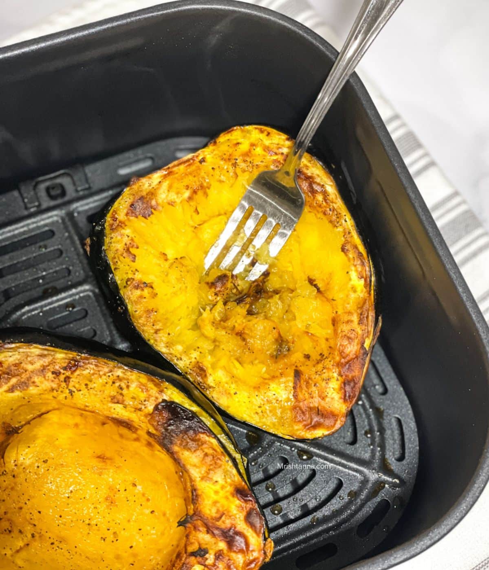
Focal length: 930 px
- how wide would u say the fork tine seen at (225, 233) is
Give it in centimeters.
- 0.5 cm, roughly.
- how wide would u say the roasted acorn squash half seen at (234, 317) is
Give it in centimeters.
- 10.3 cm, roughly.
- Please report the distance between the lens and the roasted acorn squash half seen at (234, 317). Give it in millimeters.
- Approximately 413 mm.
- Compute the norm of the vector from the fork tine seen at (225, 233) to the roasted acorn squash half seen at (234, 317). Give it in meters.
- About 0.038 m apart.
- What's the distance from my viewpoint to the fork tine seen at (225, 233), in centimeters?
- I'd estimate 41.9 cm.
